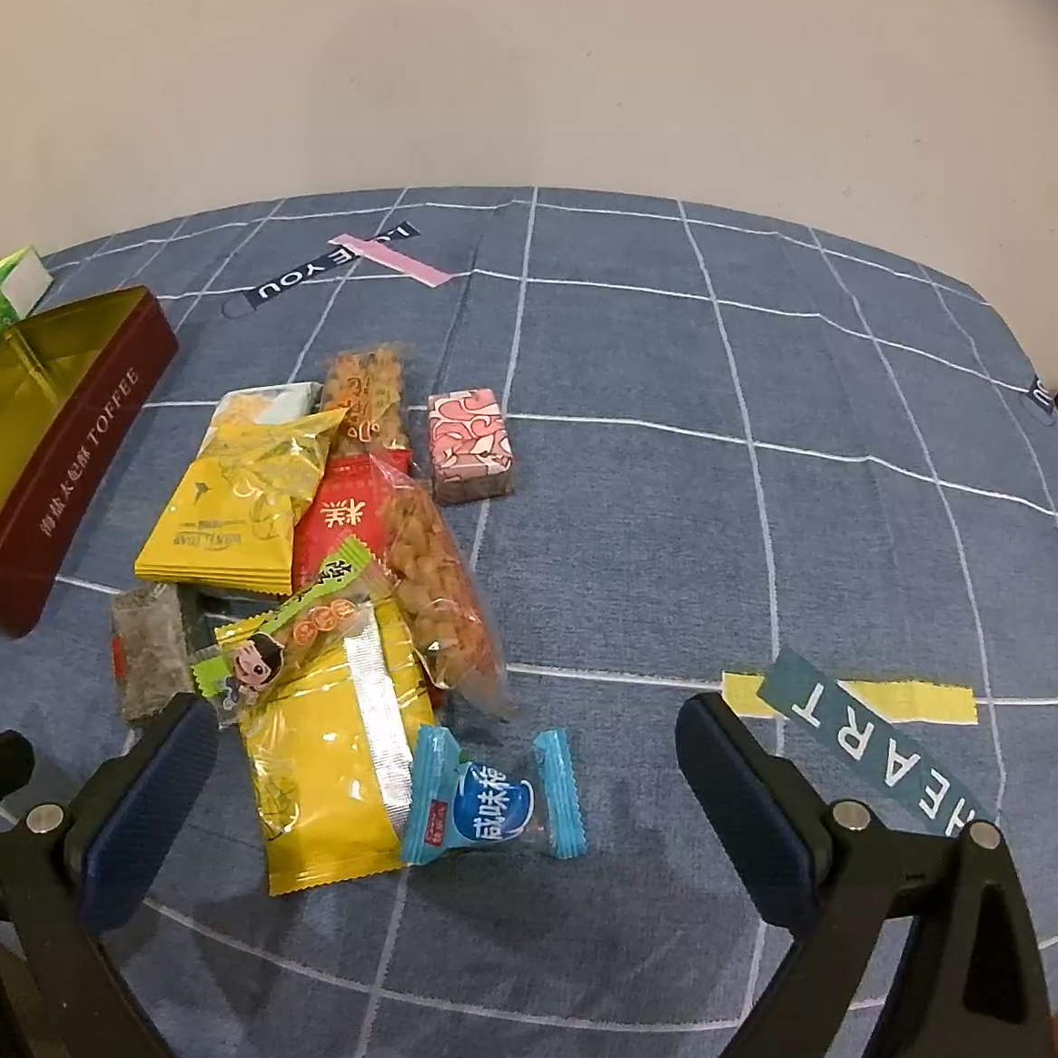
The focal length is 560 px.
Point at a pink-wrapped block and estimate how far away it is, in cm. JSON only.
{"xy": [472, 459], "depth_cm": 22.8}
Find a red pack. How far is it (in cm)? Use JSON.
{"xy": [346, 504], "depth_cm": 22.4}
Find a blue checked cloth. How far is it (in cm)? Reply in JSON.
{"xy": [775, 434], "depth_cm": 24.5}
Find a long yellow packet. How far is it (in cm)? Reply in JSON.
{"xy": [311, 746], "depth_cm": 16.9}
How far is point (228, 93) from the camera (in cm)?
37.7
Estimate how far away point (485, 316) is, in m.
0.314
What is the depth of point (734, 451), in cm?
24.1
